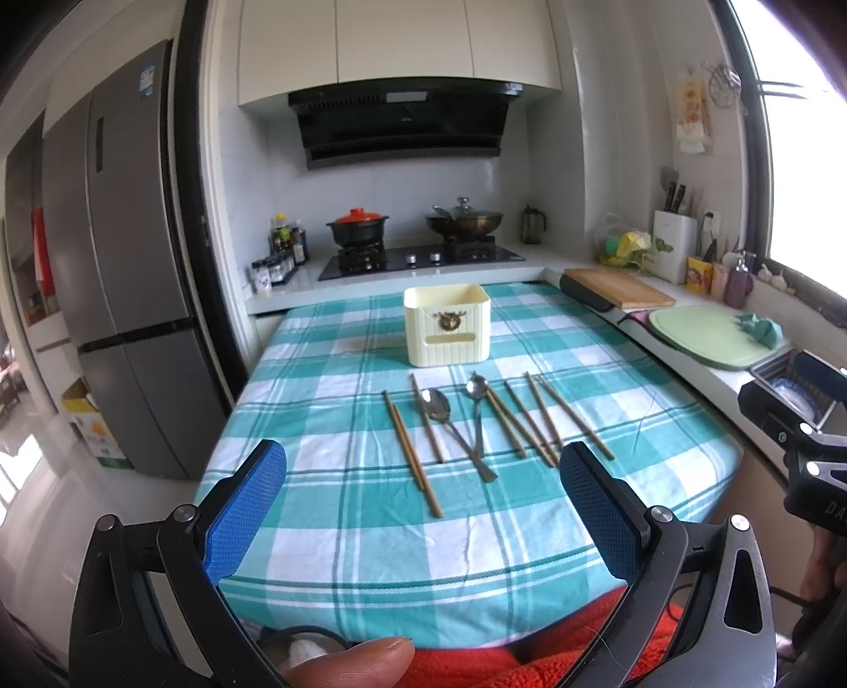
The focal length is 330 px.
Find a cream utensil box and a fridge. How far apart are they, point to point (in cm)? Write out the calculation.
Cream utensil box: pixel (448, 321), depth ≈ 60.1 cm
Fridge: pixel (157, 385), depth ≈ 98.6 cm
Difference across the image ≈ 111.6 cm
Depth difference = 98.6 - 60.1 = 38.5 cm
Total distance = sqrt(difference across the image^2 + depth difference^2) = sqrt(111.6^2 + 38.5^2) = 118.1 cm
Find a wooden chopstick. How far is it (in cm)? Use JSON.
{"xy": [580, 424], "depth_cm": 45.8}
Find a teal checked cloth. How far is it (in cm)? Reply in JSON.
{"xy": [348, 552], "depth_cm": 30.2}
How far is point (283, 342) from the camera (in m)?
0.797
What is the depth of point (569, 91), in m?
0.890
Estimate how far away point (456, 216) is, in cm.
113.4
